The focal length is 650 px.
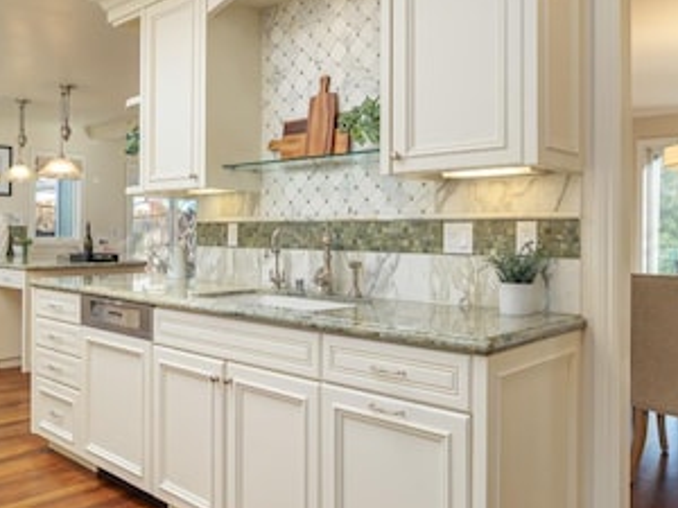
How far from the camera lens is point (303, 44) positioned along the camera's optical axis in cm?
292

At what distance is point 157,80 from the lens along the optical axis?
3.04 meters

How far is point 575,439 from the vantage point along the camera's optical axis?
213 cm

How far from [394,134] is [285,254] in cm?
99

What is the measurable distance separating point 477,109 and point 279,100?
129 cm

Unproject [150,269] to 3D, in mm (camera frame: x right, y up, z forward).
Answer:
(-1248, -99, 4166)

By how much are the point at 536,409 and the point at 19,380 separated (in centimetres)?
412

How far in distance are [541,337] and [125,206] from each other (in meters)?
6.49

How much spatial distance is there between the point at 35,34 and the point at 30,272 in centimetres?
187

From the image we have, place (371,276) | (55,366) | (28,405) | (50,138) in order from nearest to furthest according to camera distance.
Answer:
1. (371,276)
2. (55,366)
3. (28,405)
4. (50,138)

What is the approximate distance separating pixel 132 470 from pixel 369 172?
160cm

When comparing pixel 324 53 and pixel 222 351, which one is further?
pixel 324 53

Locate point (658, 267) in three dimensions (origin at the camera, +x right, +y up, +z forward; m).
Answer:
(3.35, -0.12, 7.34)

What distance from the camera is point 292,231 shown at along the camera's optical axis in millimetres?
2967

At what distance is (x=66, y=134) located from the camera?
17.5 feet

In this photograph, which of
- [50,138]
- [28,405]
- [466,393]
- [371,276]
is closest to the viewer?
[466,393]

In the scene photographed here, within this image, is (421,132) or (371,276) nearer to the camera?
(421,132)

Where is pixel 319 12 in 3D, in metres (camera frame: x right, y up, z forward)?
(-0.09, 1.09, 2.86)

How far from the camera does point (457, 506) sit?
5.72ft

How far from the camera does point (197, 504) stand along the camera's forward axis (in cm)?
243

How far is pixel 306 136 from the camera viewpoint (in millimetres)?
2774

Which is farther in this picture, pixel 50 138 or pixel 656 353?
pixel 50 138

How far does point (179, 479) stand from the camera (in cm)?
251
